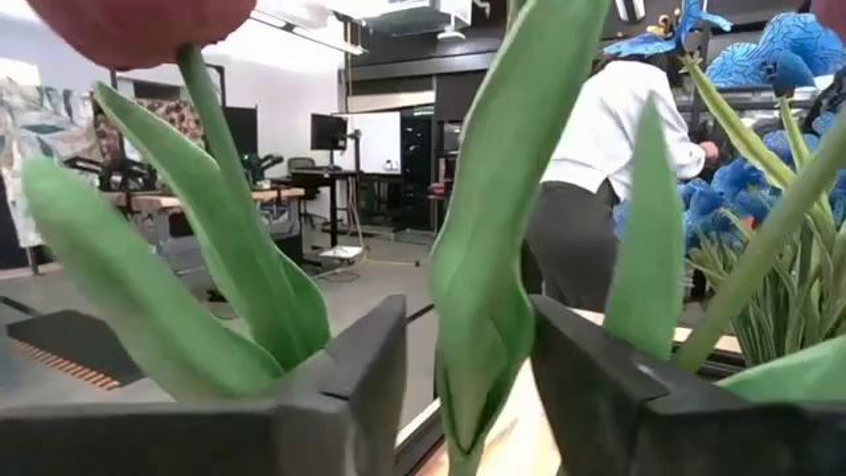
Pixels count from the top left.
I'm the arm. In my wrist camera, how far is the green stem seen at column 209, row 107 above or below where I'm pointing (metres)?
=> Up by 0.052 m
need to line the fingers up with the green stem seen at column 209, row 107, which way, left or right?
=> Left
